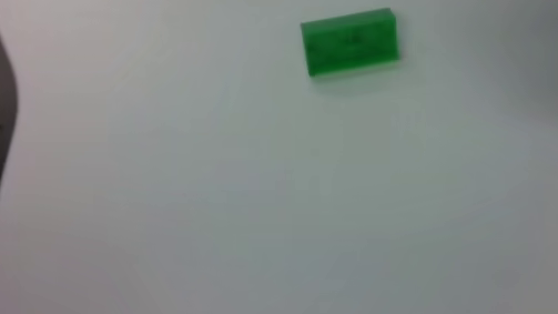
The actual length of the green block is close to 1.2 inches.
The green block measures 0.7 inches across.
The green block is at a depth of 8.8 inches.
